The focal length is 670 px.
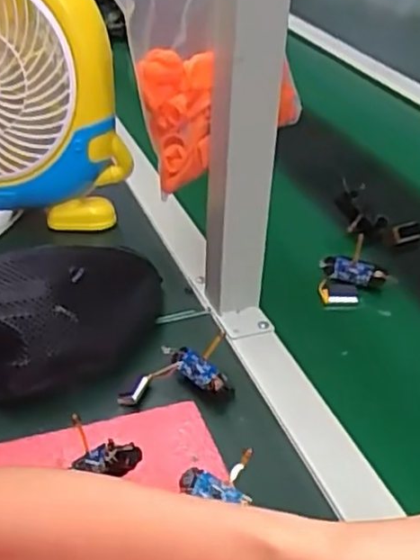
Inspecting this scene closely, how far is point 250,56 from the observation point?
20.27 inches

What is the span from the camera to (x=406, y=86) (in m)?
1.102

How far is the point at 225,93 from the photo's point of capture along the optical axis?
56.6cm

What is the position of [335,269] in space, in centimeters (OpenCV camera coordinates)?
(11.3, -0.6, 64.7)

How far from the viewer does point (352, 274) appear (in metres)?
0.642

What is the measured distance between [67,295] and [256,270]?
0.197 metres

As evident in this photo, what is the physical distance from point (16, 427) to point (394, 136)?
70.5cm

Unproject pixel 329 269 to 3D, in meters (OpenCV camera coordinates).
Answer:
(0.108, -0.006, 0.650)

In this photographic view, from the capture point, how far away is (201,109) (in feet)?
1.720

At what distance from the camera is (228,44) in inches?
20.87

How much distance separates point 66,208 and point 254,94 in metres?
0.273

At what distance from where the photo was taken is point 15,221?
2.377 feet

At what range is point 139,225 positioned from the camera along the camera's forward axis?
732 mm

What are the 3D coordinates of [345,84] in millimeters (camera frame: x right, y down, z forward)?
(201, -290, 1129)

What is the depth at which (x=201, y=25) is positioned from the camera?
0.539m

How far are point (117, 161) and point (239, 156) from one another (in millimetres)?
172
